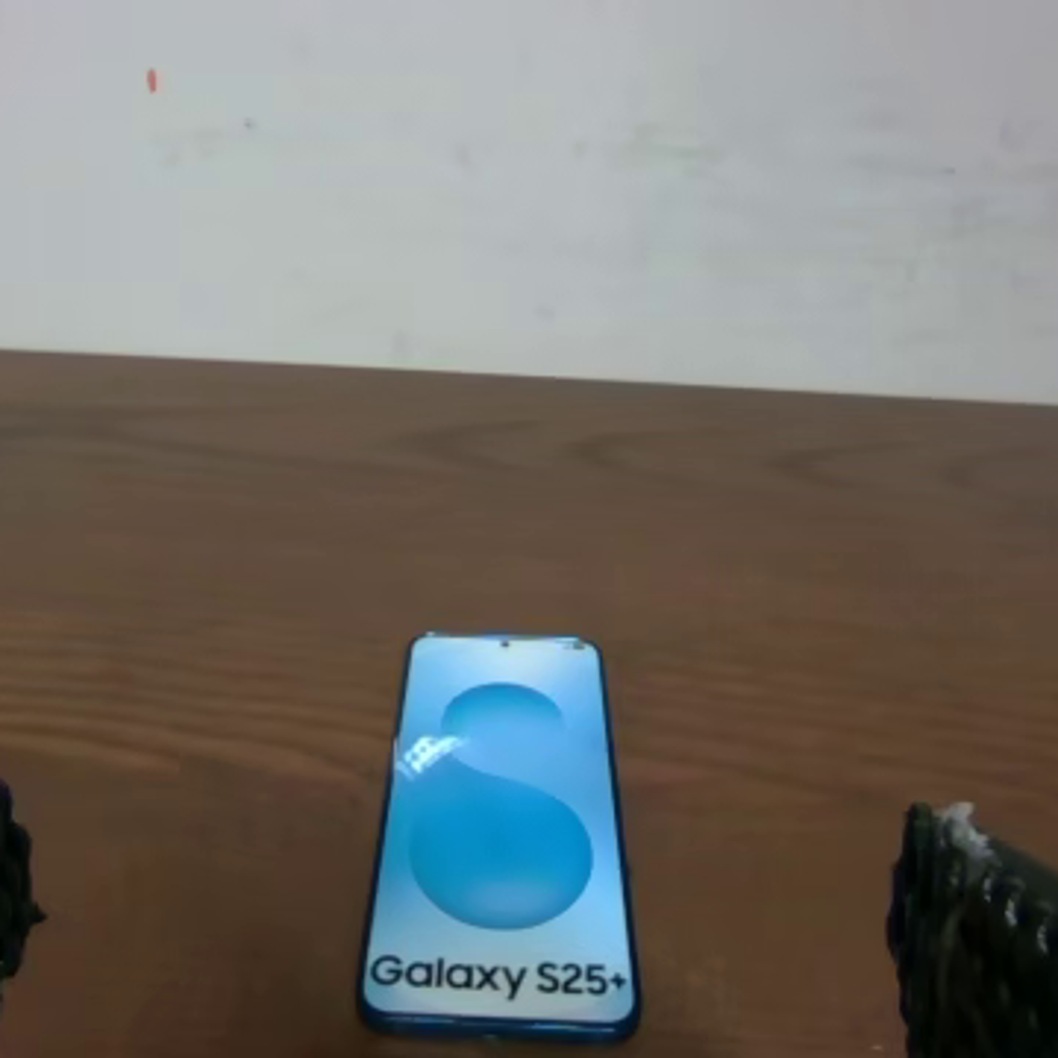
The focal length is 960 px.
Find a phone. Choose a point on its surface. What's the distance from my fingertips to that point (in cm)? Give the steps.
Where the fingertips would meet: pixel (459, 868), depth ~ 9.5 cm
Phone: pixel (498, 927), depth ~ 26.5 cm
Forward = object depth - fingertip depth = 26.5 - 9.5 = 17.0 cm
Right of the fingertips ~ 0.9 cm
Down from the fingertips ~ 7.7 cm
Straight-line distance = sqrt(forward**2 + right**2 + down**2) = sqrt(17.0**2 + 0.9**2 + 7.7**2) = 18.7 cm
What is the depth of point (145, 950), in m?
0.264
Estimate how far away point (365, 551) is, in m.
0.438
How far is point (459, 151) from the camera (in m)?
0.545
